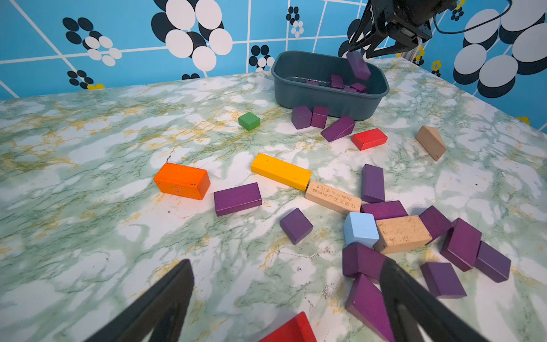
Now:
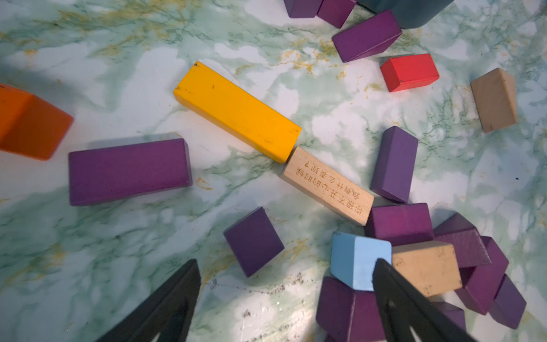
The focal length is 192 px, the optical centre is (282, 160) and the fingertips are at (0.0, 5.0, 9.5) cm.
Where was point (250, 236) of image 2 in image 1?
[293, 221]
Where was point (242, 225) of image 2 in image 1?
[288, 216]
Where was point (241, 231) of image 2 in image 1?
[289, 218]
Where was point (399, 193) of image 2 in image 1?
[378, 195]
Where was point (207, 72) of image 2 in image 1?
[264, 155]
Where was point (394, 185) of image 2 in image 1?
[373, 192]
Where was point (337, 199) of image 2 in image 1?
[338, 201]
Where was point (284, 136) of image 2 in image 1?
[303, 175]
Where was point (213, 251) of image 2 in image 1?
[276, 235]
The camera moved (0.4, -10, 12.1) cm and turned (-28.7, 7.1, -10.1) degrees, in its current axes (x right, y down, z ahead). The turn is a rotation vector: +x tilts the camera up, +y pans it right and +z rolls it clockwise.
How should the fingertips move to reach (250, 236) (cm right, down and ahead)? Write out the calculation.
Same point in image 1: (293, 221)
Lens distortion: small
Without the rotation = (293, 221) rotated by (28.7, -7.1, 10.1) degrees = (267, 122)
Shift in y = 122 - 236 = -114 px
Pixels from centre = 122 - 160 = -38 px
Depth = (focal length * move down - pixels from centre * move ahead) / shift = (192 * (-10) - (-38) * 12.1) / (-114) = (-1920 - (-459.8)) / (-114) = -1460.2 / (-114) = 12.8 cm
Right of the camera ≈ -2.2 cm
Down from the camera ≈ 4.8 cm
Offset = (right, down, depth) - fingertips = (-2.2, 4.8, 12.8) - (0.0, 5.0, 9.5) = (-2.2, -0.2, 3.3) cm
Would the fingertips close on that exact spot? no
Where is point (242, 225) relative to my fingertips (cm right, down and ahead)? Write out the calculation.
Same point in image 1: (288, 216)
Lens distortion: small
Without the rotation = (288, 216) rotated by (28.7, -7.1, 10.1) degrees = (263, 116)
Shift in y = 116 - 225 = -109 px
Pixels from centre = 116 - 160 = -44 px
Depth = (focal length * move down - pixels from centre * move ahead) / shift = (192 * (-10) - (-44) * 12.1) / (-109) = (-1920 - (-532.4)) / (-109) = -1387.6 / (-109) = 12.7 cm
Right of the camera ≈ -2.7 cm
Down from the camera ≈ 4.1 cm
Offset = (right, down, depth) - fingertips = (-2.7, 4.1, 12.7) - (0.0, 5.0, 9.5) = (-2.7, -0.9, 3.2) cm
Would the fingertips close on that exact spot? no
